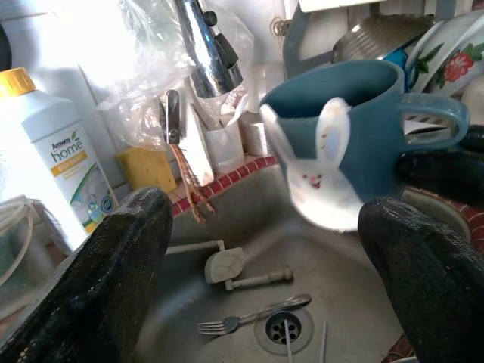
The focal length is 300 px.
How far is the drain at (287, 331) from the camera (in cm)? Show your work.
Real size ≈ 8.2 cm
Opposite edges: (256, 338), (312, 326)
Size in pixels = √((312 - 256)² + (338 - 326)²) = 57 px
Depth = focal length × real size / size in pixels = 300 × 8.2 / 57 = 43.2 cm
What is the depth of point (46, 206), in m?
0.347
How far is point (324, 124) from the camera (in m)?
0.160
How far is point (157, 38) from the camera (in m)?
0.327
